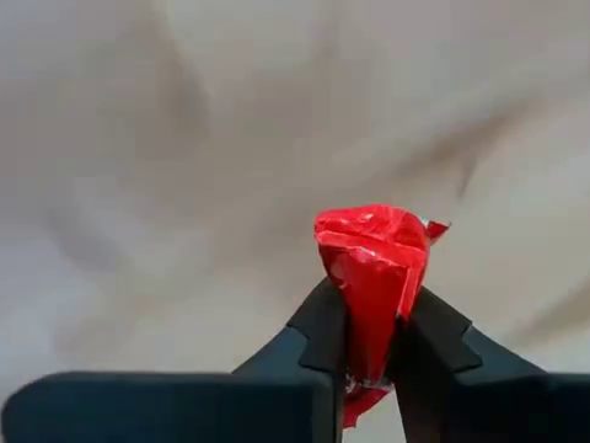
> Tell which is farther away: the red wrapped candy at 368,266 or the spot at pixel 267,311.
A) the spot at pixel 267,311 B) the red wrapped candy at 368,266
A)
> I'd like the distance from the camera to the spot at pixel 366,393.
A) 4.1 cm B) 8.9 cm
B)
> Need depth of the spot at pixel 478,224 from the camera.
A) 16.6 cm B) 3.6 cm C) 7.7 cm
A)
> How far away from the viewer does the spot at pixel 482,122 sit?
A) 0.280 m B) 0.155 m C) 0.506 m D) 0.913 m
B)
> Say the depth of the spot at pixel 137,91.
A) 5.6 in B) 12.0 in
A)
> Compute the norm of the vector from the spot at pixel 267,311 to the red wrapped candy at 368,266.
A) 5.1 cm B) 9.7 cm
B)
